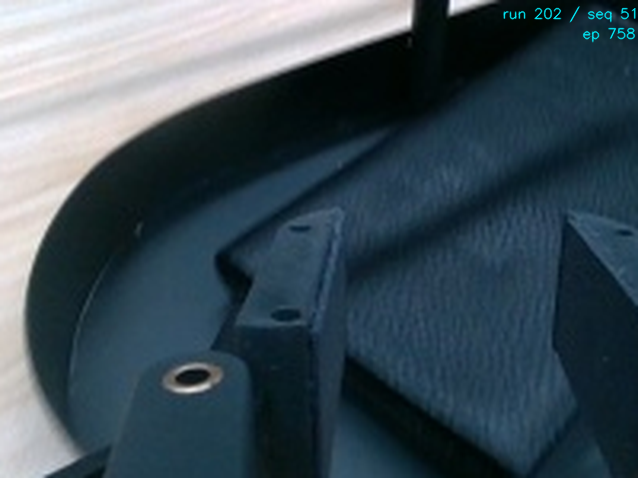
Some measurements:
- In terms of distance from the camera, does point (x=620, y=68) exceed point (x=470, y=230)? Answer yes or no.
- Yes
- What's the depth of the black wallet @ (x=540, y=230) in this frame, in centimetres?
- 18.4 centimeters
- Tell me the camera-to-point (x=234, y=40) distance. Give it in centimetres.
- 30.3 centimeters
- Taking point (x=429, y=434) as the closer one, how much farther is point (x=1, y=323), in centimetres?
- 4.6 centimeters
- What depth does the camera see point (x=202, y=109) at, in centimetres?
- 21.2 centimeters
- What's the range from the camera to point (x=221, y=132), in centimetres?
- 22.1 centimeters
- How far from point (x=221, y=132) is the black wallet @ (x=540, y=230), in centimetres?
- 10.3 centimeters
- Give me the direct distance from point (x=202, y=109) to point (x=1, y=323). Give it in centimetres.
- 8.1 centimeters
